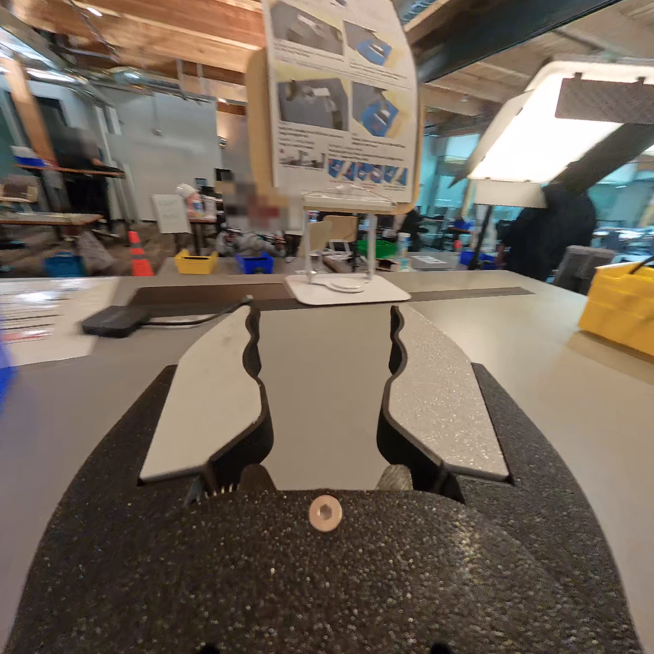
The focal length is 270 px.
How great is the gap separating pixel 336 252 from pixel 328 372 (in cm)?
220.2

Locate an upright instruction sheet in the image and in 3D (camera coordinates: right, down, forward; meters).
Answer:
[341, 99], at (0.025, -0.395, 0.475)

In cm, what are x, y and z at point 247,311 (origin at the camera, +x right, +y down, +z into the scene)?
(-3.4, -0.7, 11.8)

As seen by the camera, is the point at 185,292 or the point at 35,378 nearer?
the point at 35,378

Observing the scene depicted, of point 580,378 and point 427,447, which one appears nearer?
point 427,447

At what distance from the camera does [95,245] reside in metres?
3.38

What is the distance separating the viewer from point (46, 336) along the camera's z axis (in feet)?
1.06

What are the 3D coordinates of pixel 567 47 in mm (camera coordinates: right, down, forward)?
(3520, -4077, 4008)

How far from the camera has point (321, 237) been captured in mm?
1991

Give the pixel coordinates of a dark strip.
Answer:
(460, 293)

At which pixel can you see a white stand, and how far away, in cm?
(348, 292), 53.0 cm

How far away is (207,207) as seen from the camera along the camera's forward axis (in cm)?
380.2

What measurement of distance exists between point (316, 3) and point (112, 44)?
694.0 cm

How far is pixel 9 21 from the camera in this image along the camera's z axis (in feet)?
11.04

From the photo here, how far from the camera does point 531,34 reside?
7.462 feet

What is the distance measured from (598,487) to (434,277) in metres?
0.55

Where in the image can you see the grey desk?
(495,371)

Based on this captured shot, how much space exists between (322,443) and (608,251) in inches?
84.97

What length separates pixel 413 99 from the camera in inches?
20.48

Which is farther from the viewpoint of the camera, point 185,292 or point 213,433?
point 185,292

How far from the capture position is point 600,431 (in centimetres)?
26.2
